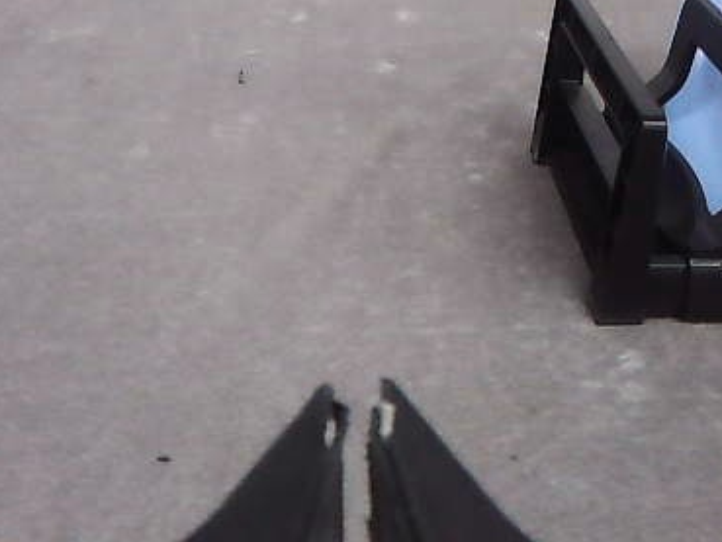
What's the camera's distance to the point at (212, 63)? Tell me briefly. 471 millimetres from the camera.
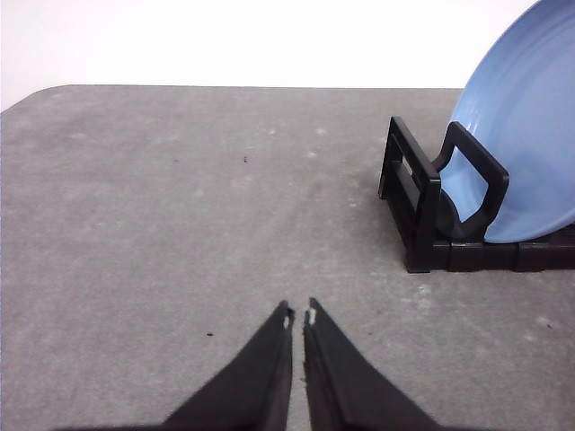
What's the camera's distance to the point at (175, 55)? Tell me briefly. 664 millimetres from the camera.
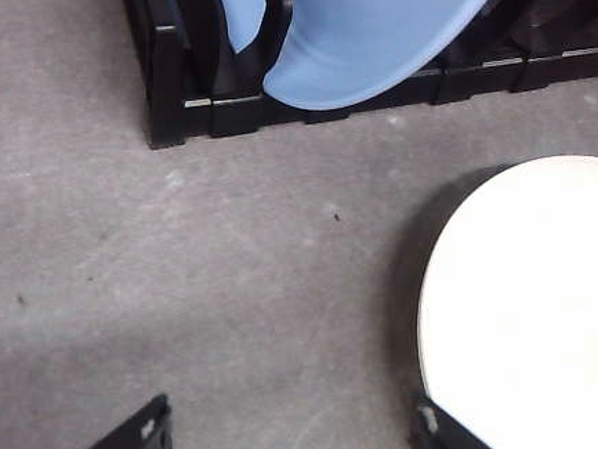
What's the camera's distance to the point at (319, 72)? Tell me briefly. 290 millimetres from the camera.
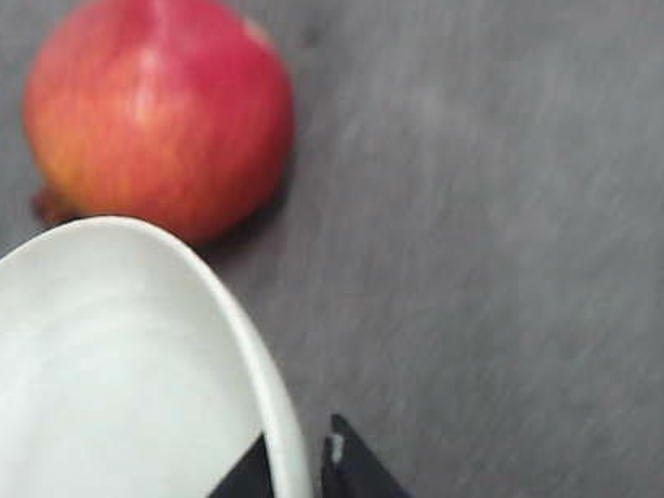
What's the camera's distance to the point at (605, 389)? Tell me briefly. 180 millimetres from the camera.
